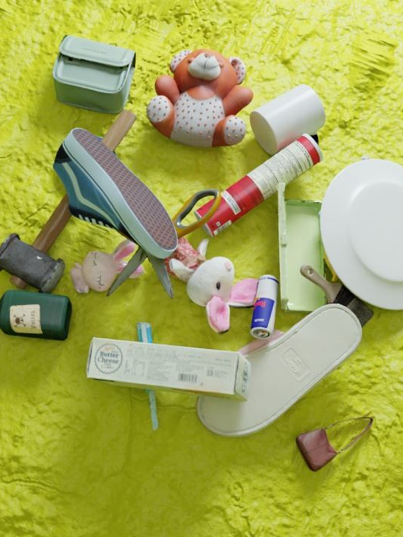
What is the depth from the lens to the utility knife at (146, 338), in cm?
100.9
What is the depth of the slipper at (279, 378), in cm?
100.2
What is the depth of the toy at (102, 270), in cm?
103.9
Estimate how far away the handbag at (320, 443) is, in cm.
99.8
